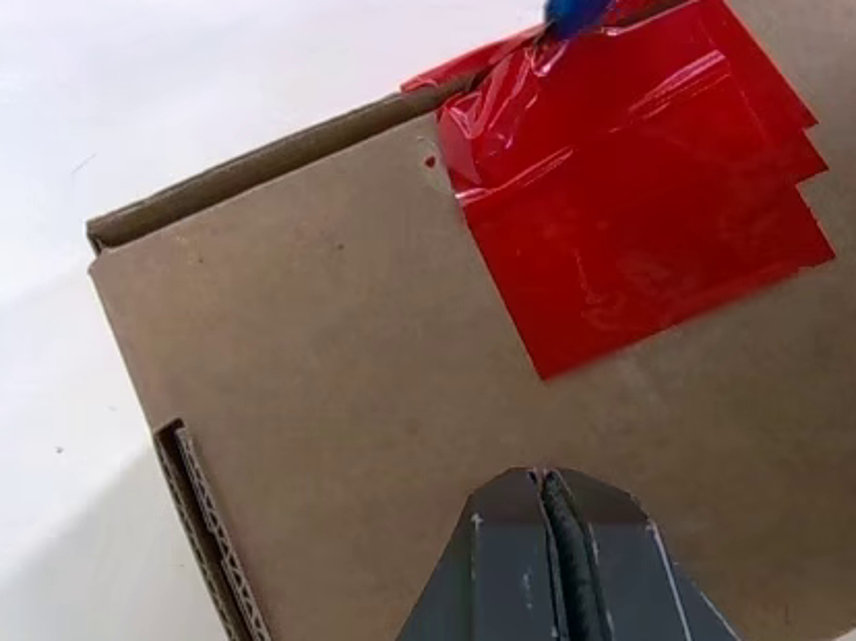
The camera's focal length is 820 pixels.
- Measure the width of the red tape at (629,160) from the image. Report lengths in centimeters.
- About 5.0 centimeters
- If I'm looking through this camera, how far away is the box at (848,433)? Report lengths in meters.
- About 0.103 meters
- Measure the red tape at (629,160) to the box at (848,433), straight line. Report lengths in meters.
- About 0.048 meters
